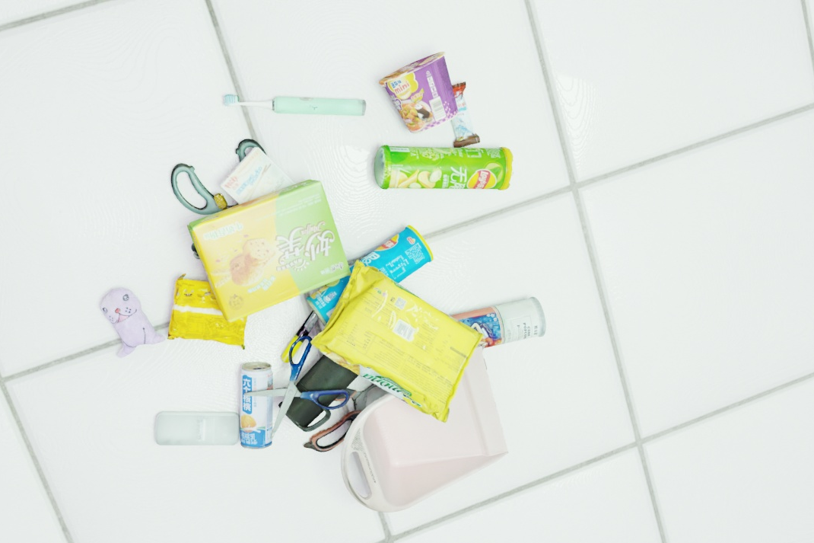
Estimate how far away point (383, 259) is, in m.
1.102
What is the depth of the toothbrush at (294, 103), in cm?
110.7
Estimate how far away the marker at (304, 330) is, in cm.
116.7
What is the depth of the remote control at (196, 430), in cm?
115.5
